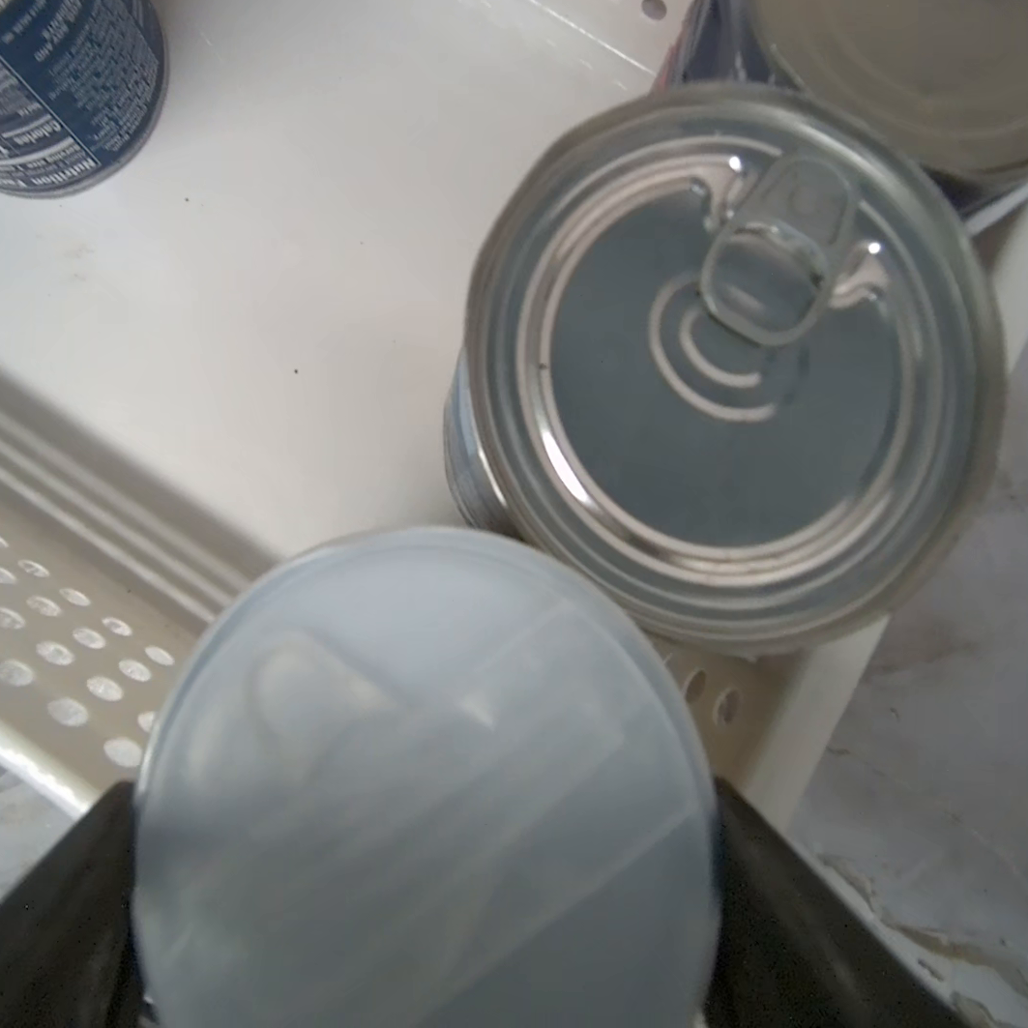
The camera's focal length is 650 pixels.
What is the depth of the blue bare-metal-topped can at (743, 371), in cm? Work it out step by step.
True span ≈ 8.5 cm
Edge pixels: (498, 220), (967, 510)
Span in pixels = √((967 − 498)² + (510 − 220)²) = 551 px
Depth = focal length × true span ÷ span in pixels = 650 × 8.5 ÷ 551 = 10.0 cm
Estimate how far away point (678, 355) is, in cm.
10.8
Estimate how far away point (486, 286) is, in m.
0.106
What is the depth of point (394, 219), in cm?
21.9
